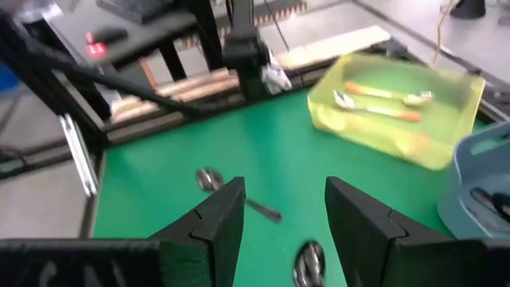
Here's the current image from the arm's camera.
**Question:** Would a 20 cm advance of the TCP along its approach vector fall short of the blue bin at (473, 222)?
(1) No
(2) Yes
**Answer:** 1

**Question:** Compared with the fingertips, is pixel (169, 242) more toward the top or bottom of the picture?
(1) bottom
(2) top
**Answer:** 1

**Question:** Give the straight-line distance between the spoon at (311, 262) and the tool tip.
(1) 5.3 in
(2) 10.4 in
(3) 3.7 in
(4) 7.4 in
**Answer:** 2

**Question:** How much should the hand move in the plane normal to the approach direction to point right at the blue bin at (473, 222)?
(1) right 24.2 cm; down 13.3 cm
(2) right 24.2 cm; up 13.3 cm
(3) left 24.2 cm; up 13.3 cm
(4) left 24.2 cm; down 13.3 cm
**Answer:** 1

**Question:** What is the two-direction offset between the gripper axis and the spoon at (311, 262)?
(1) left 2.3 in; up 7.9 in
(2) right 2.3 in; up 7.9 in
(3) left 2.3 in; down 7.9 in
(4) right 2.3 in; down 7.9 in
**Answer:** 4

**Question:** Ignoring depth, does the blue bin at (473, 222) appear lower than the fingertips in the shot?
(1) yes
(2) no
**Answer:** 1

